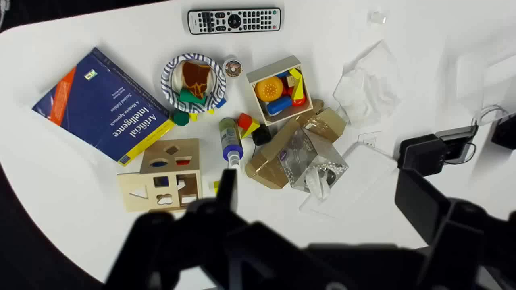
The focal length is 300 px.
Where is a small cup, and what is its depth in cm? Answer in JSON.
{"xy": [234, 67], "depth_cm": 69.2}
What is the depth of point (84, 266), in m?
0.995
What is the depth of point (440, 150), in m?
1.001
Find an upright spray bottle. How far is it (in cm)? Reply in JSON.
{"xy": [229, 138], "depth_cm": 71.0}
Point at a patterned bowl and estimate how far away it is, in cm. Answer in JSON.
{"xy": [169, 76], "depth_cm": 66.2}
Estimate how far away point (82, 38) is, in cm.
62.0
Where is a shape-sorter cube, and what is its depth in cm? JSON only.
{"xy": [189, 150], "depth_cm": 75.5}
